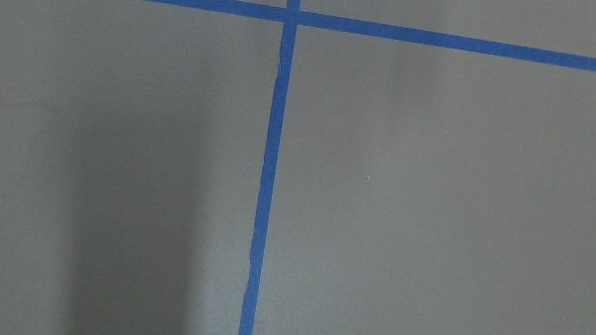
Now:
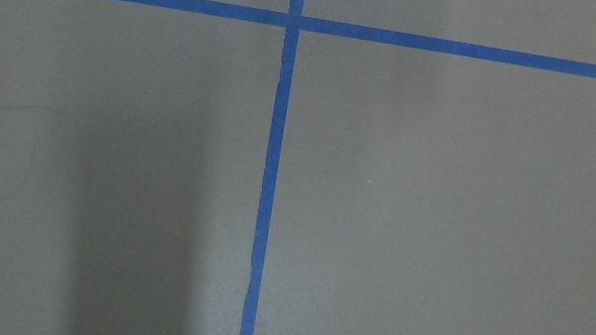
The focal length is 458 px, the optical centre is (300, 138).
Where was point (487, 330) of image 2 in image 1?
[487, 326]
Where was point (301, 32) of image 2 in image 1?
[299, 27]
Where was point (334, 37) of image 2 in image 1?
[332, 31]
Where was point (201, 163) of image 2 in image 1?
[199, 159]
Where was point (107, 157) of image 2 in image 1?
[104, 154]
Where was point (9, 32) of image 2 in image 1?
[4, 28]
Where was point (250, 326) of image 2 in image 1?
[249, 323]
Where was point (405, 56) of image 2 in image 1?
[403, 51]
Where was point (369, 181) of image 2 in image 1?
[368, 177]
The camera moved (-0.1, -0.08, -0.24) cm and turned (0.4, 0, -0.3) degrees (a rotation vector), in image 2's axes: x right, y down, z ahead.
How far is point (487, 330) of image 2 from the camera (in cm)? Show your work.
In image 1: (487, 326)
Lens distortion: small
With the camera's turn undone = (487, 326) rotated by (-0.4, 0, 0.3) degrees = (487, 331)
Parallax in y = 331 - 330 = 1 px, too small to triangulate
Depth ≈ 35.4 cm
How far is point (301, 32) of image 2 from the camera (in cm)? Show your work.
In image 1: (299, 27)
Lens distortion: small
With the camera's turn undone = (299, 27) rotated by (-0.4, 0, 0.3) degrees = (300, 30)
Parallax in y = 30 - 32 = -2 px, too small to triangulate
Depth ≈ 33.8 cm
